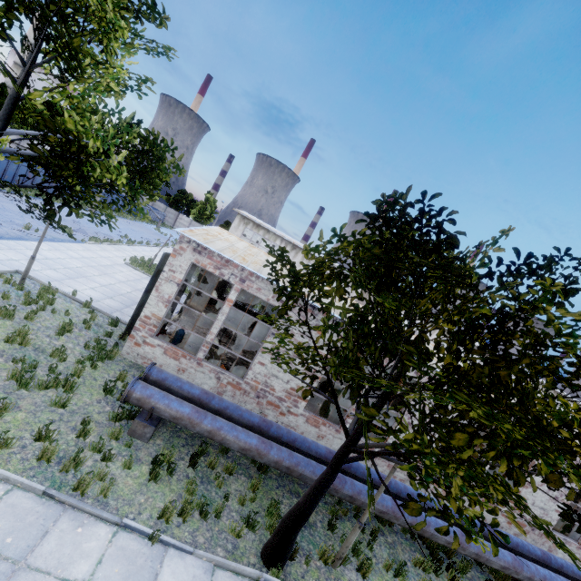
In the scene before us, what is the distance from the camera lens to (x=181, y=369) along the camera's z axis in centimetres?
1081

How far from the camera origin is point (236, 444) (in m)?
7.73

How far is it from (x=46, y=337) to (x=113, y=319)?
335 cm

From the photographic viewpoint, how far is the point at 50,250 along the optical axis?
16.5 meters

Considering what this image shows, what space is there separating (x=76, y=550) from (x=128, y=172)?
777 cm

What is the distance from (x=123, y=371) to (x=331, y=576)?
26.2ft

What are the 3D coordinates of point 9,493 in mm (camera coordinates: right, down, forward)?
(-4964, 3585, 5133)

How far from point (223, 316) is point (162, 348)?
8.28ft

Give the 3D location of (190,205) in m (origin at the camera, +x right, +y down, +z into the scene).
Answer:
(-22.96, -19.43, 66.50)

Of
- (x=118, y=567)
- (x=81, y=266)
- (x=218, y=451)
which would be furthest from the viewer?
(x=81, y=266)

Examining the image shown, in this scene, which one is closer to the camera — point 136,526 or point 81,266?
point 136,526

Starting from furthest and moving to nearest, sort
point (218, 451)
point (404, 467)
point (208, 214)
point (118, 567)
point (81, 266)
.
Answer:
1. point (208, 214)
2. point (81, 266)
3. point (218, 451)
4. point (118, 567)
5. point (404, 467)

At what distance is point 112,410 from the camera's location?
803cm

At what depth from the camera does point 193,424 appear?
7582mm

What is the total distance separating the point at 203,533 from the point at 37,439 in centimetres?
406

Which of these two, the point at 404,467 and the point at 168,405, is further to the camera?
the point at 168,405

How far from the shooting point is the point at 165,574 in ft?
17.0

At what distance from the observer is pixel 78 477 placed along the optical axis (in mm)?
5977

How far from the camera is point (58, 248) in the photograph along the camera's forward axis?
17406mm

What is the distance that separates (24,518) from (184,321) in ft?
39.0

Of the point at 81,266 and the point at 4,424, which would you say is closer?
the point at 4,424

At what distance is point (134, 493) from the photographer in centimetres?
625

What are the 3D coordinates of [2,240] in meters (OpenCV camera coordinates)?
(-14.39, -2.51, 14.50)
